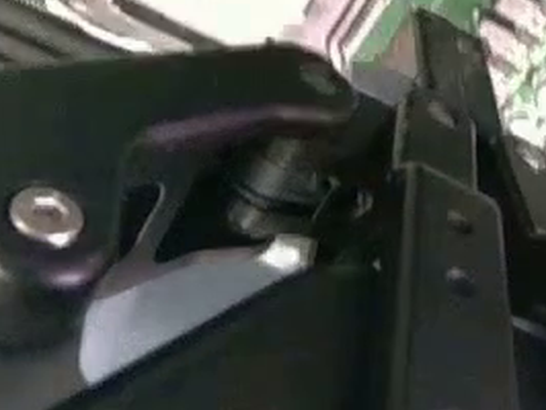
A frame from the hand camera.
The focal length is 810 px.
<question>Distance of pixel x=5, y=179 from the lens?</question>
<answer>7.5 centimeters</answer>
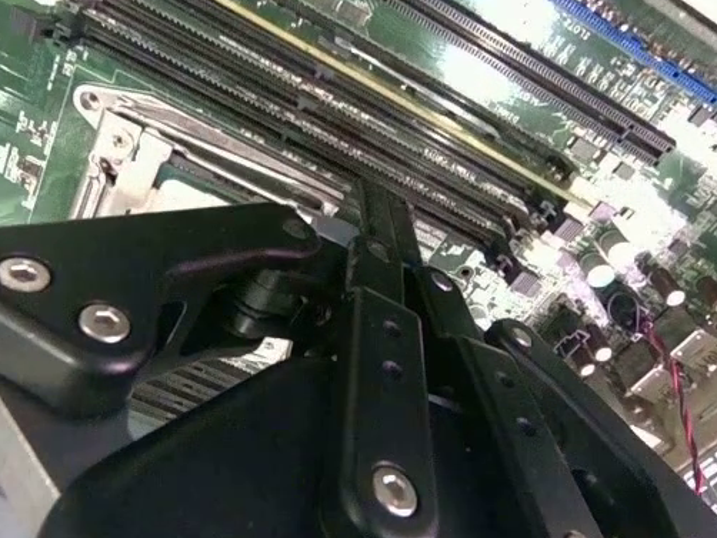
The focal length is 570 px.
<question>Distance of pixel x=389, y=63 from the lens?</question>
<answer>15.3 centimeters</answer>
